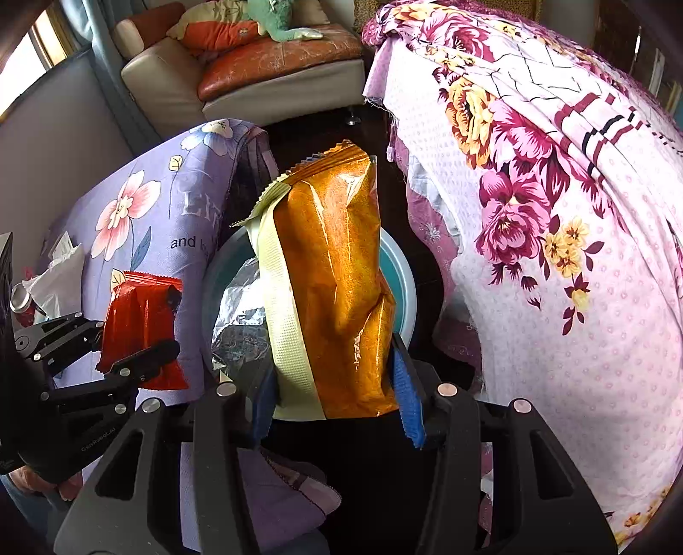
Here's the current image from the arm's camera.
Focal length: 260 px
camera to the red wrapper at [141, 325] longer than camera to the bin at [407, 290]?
no
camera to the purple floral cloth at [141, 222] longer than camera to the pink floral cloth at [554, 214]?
yes
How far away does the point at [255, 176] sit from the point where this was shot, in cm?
roughly 49.5 centimeters
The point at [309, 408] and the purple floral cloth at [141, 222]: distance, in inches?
roughly 12.9 inches
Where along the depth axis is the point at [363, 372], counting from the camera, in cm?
roughly 10.0 centimeters
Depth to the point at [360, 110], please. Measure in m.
roughly 1.023 meters
